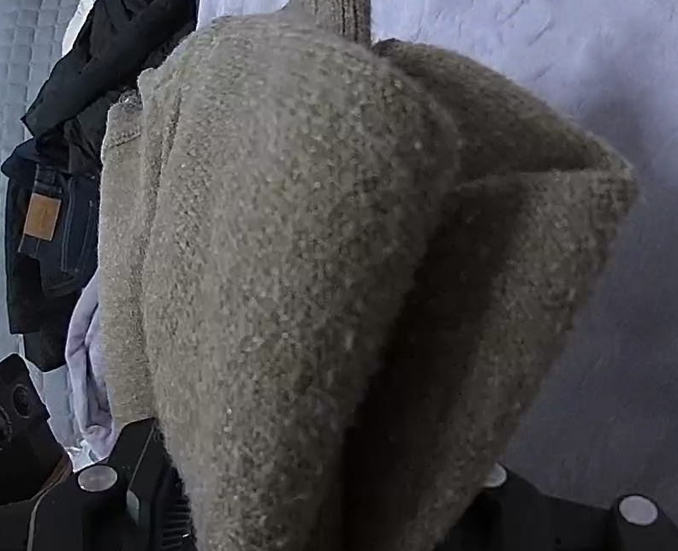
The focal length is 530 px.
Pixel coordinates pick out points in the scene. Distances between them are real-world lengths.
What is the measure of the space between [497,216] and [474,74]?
23mm

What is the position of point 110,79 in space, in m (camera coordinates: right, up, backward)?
(-0.335, 0.288, -0.685)

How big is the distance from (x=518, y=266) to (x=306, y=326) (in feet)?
0.089

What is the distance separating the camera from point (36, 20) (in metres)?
1.278

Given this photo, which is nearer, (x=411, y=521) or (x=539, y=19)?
(x=411, y=521)

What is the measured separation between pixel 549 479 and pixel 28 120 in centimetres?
91.2

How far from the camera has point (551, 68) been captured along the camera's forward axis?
0.193 meters

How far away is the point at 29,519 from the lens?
0.069 metres

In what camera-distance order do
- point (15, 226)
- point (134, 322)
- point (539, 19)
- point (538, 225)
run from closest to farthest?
point (538, 225) → point (134, 322) → point (539, 19) → point (15, 226)

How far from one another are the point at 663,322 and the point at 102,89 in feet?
2.515

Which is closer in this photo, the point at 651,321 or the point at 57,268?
the point at 651,321

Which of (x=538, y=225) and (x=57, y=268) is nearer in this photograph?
(x=538, y=225)

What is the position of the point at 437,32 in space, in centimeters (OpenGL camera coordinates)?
(5.4, 12.6, -25.2)

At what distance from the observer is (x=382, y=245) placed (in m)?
0.061

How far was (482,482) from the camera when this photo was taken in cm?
6.8

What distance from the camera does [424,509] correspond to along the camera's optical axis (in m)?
0.070

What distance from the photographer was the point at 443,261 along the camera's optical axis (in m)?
0.069

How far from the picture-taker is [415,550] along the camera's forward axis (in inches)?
2.80

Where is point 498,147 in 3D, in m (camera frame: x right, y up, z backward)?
(0.022, 0.017, -0.069)

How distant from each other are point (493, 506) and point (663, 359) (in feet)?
0.387

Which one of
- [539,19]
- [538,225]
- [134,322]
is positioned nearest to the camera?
[538,225]

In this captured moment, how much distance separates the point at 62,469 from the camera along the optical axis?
204mm

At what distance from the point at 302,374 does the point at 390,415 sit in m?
0.019
